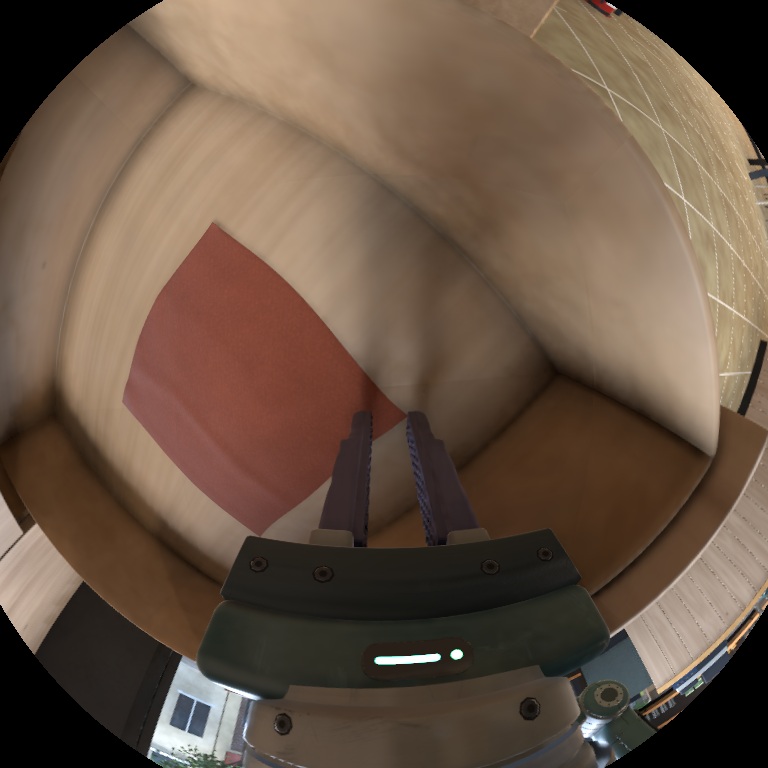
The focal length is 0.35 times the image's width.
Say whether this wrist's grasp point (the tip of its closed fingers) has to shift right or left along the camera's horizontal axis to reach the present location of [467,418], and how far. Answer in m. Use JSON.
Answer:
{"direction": "right", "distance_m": 0.056}

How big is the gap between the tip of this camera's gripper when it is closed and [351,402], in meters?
0.030

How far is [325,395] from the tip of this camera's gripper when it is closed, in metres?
0.047

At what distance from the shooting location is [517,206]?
72 millimetres

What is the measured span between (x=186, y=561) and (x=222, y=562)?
84mm

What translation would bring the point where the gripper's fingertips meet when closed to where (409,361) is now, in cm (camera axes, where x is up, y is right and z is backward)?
(3.9, 1.3, -0.4)

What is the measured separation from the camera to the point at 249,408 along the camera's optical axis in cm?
17.8

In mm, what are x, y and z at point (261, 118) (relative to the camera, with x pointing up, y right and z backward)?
(199, -92, -113)

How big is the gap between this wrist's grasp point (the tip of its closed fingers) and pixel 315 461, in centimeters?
6.9

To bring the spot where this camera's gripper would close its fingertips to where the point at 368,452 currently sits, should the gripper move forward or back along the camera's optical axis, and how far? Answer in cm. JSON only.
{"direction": "back", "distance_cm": 4.9}

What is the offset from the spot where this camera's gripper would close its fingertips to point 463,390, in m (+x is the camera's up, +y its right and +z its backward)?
(0.020, 0.051, -0.010)

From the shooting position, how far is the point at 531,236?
0.081 metres

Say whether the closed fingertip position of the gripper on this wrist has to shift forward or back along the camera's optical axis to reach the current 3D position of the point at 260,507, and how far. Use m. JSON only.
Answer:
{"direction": "forward", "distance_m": 0.039}

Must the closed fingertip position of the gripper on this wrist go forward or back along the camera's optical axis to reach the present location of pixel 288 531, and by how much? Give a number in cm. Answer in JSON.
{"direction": "forward", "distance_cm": 4.9}

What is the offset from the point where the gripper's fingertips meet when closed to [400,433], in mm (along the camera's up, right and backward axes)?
(-10, 8, -19)

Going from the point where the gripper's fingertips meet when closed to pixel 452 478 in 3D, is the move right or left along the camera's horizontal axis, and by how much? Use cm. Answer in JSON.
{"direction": "right", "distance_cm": 2.3}

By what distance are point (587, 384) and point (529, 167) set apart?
0.141m

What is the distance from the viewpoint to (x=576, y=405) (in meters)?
0.139

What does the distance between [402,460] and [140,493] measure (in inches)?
12.71

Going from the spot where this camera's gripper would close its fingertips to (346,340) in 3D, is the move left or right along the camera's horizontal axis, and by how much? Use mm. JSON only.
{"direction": "left", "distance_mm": 27}
